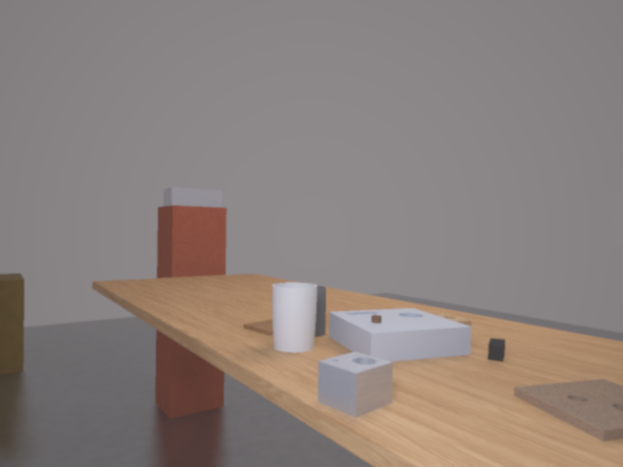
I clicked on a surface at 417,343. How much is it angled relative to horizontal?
~90 deg
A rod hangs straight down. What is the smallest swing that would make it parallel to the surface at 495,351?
~0 deg
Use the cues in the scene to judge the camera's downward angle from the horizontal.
~0 deg
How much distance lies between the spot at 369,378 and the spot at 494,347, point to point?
~33 cm
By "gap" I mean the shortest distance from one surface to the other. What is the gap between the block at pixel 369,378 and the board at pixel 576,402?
~17 cm
